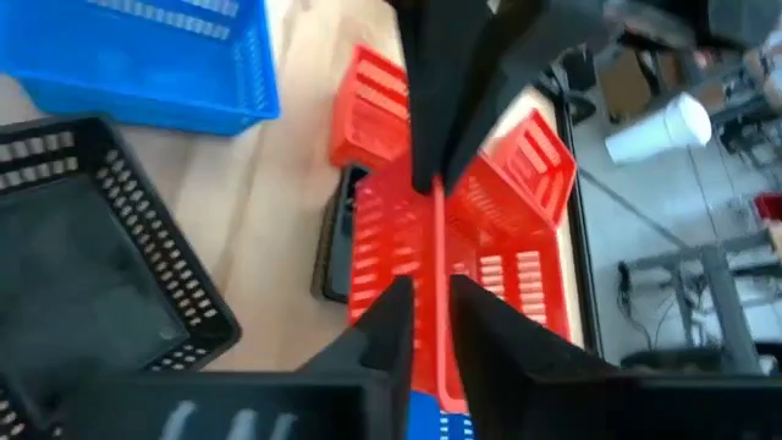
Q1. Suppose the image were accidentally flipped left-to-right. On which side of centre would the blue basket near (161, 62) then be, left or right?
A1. right

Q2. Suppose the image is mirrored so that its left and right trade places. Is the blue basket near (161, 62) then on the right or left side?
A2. right

